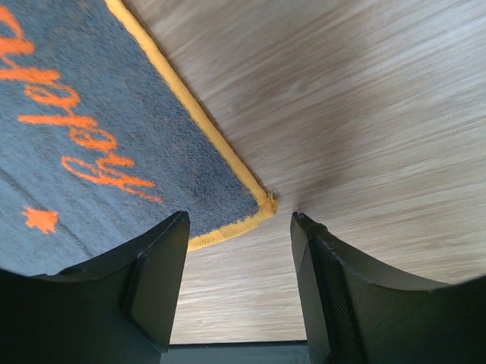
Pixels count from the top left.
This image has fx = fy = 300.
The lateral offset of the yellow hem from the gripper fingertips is 1.5 cm to the right.
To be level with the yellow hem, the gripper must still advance 0.6 cm.
